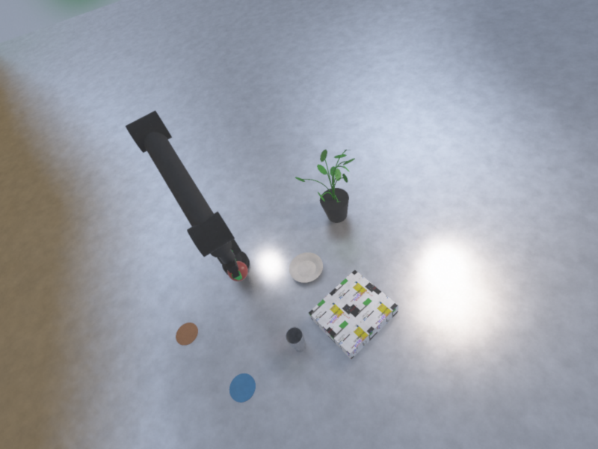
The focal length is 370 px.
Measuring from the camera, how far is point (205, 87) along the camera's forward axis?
2.691 meters

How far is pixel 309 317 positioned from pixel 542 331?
81.8 cm

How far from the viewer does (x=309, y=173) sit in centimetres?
194.0

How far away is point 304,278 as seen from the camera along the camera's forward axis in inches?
61.58

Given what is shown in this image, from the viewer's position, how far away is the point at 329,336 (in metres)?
1.380

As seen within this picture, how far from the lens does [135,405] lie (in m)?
1.390

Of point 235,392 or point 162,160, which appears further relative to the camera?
point 235,392

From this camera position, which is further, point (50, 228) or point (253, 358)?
point (50, 228)

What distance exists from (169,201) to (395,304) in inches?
53.00

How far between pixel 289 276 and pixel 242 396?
506mm

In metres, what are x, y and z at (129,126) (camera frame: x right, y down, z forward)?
(-0.507, -0.294, 1.095)

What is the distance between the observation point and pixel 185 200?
3.433 ft

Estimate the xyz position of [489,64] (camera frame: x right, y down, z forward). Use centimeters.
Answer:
(113.7, -95.0, 217.7)

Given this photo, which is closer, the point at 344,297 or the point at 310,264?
the point at 344,297

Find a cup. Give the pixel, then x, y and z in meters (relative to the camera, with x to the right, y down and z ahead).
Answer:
(294,337), at (-0.016, 0.428, 1.384)

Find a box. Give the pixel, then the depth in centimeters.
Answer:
(353, 313), 136.7 centimeters

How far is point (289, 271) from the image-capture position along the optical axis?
158.4cm

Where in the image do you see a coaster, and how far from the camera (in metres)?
[187, 334], 1.522 metres

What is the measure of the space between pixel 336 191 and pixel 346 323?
0.608 metres

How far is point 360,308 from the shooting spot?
1372mm
